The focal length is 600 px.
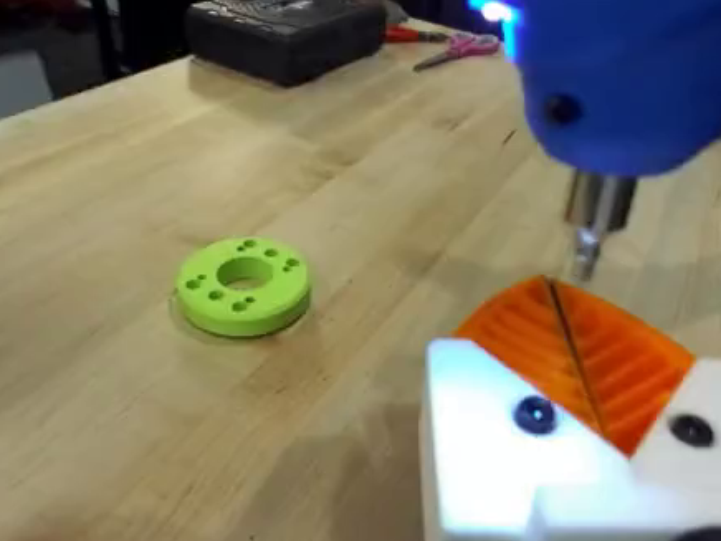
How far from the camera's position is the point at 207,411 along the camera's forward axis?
13.67 inches

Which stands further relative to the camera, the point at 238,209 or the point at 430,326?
the point at 238,209

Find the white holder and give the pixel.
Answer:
(530,475)

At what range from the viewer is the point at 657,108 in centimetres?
8.4

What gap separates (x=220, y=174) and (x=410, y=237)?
0.618 feet

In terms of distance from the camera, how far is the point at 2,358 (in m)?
0.369

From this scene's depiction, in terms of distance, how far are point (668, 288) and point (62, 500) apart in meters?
0.434

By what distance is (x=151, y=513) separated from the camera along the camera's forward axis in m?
0.297

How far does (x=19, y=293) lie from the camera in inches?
16.31

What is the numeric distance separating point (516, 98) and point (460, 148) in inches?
7.19

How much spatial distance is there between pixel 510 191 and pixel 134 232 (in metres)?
0.335

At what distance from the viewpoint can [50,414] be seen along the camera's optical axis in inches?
13.37

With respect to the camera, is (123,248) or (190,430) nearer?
(190,430)

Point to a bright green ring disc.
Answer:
[243,285]

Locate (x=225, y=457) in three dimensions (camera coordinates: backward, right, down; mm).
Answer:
(-323, -71, 99)

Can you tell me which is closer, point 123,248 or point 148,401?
point 148,401

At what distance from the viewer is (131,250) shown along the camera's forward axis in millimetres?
460

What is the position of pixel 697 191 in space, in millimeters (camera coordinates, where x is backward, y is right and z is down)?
(-600, 347, -82)

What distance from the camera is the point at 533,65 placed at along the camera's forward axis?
0.091m
